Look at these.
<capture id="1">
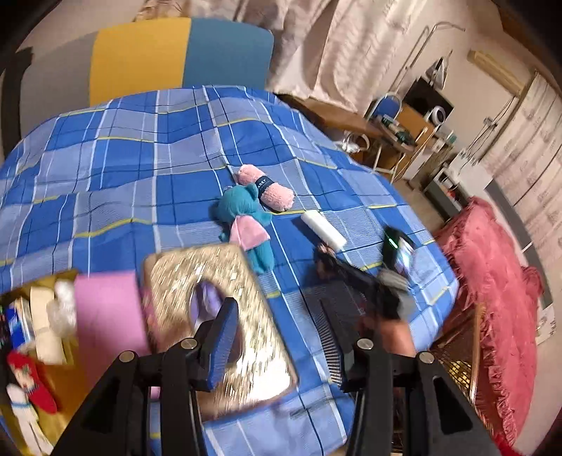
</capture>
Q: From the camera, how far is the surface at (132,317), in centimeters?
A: 13.3cm.
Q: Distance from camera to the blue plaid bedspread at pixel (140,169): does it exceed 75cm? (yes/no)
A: No.
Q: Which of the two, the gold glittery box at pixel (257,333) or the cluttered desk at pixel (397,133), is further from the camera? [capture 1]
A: The cluttered desk.
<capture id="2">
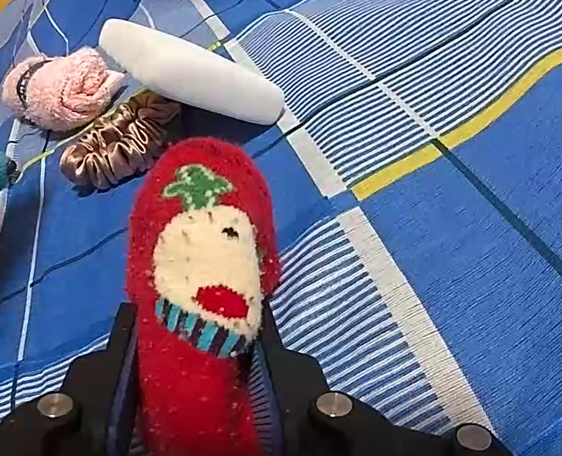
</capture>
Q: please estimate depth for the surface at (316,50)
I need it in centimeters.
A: 21.0cm.
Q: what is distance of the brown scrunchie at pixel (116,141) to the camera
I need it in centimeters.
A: 20.3cm.
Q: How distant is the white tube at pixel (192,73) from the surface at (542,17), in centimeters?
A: 14.6cm.
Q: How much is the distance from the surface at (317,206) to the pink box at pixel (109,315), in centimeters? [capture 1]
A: 45.0cm.
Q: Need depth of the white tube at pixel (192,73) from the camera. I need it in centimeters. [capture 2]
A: 16.3cm.
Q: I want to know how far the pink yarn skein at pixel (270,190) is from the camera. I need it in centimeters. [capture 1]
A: 41.1cm.
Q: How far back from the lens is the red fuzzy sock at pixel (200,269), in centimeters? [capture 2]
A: 9.7cm.
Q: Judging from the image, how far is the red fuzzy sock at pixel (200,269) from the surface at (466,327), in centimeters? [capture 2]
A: 6.4cm.
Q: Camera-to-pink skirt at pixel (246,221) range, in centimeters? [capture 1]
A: 34.1cm.
